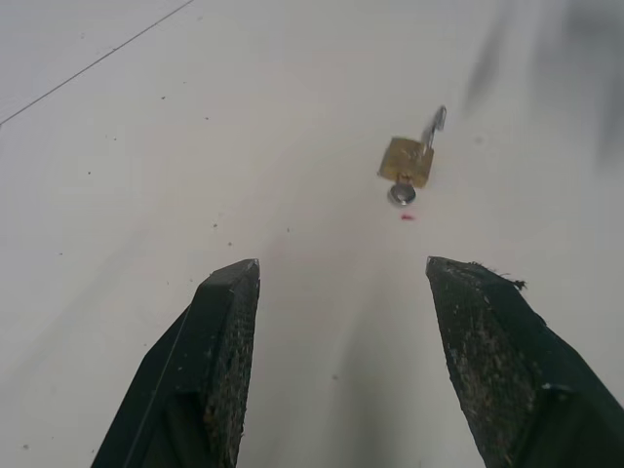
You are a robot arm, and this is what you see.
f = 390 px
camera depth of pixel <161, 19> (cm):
28
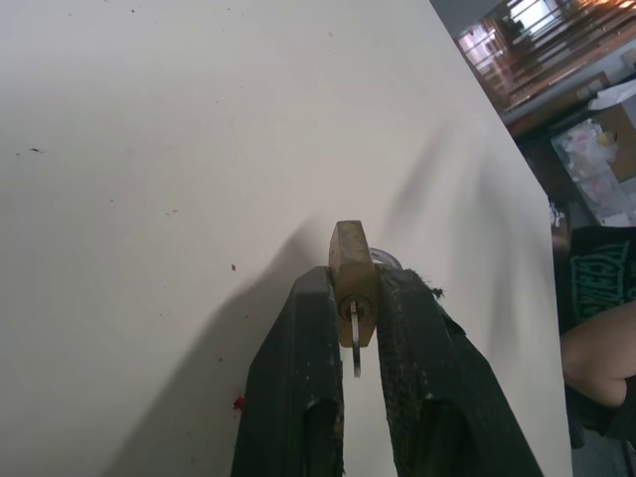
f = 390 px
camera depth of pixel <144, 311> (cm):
8
